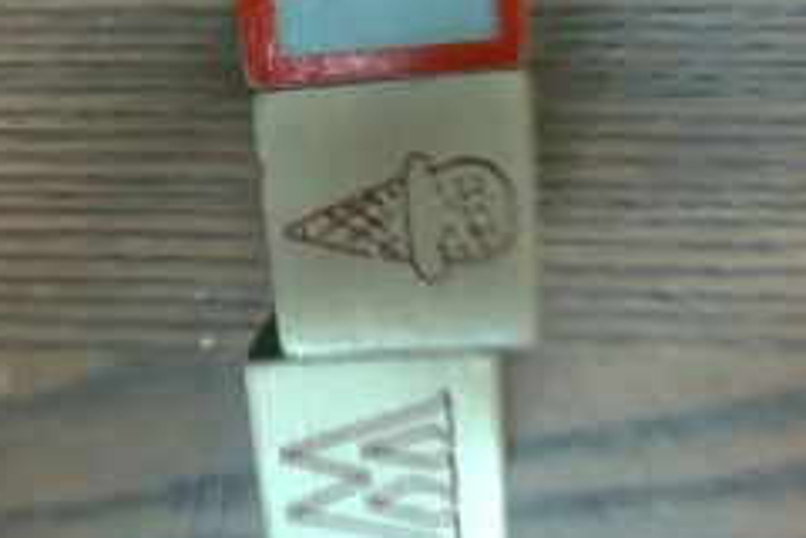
Prompt: Find the true width of the ice-cream block at (394, 159).
a: 2.8 cm b: 5.5 cm
Response: a

Prompt: distance camera the ice-cream block at (394, 159)
a: 7.7 cm b: 5.1 cm c: 3.4 cm d: 11.6 cm
Response: d

